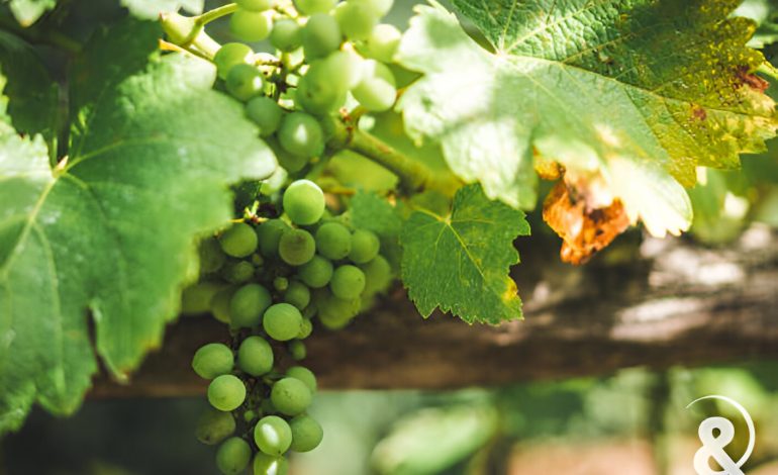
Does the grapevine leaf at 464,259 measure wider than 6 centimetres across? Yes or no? no
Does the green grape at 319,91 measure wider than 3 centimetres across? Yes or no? no
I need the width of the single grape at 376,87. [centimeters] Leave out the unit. 1.2
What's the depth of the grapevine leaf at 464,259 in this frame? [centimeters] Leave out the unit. 35.5
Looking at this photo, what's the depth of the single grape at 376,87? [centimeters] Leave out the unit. 31.4
